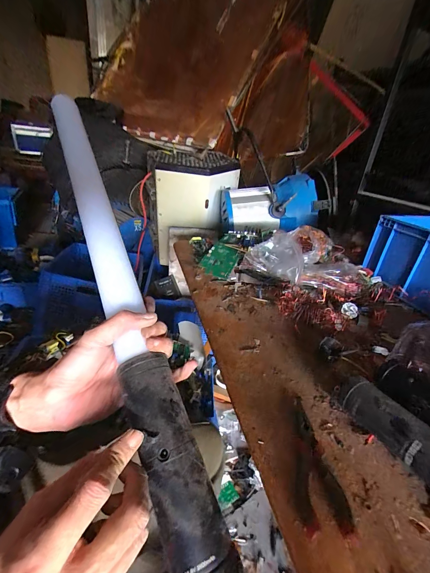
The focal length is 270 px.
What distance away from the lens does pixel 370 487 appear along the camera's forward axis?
1.006 feet

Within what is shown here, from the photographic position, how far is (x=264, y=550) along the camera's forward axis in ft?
2.617

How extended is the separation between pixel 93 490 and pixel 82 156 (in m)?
0.442

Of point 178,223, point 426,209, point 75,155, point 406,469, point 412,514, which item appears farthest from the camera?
point 178,223

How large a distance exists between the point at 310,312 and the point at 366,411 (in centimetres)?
24.9

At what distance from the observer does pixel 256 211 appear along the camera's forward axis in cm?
128.1

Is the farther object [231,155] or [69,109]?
[231,155]

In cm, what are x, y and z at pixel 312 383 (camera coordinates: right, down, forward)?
(15.8, 15.8, 43.9)

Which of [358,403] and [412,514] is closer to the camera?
[412,514]

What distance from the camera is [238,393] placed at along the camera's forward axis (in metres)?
0.409

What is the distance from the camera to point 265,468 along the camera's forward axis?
1.053 ft

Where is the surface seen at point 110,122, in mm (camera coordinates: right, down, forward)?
(-724, -1133, 1858)

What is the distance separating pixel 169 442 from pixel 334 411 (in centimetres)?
27.8

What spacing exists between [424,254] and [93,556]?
2.611 ft

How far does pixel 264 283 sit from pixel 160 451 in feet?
1.759

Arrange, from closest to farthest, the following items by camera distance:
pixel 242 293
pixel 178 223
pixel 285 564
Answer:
1. pixel 242 293
2. pixel 285 564
3. pixel 178 223

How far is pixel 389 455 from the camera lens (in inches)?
13.34

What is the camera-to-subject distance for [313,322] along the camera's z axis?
0.562m

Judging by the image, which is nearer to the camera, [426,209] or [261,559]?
[261,559]

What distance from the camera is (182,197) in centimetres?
145.7

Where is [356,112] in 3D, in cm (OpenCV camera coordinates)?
(96.9, -119.0, 183.9)

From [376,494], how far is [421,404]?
0.135m

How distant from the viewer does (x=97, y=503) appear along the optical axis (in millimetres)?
170
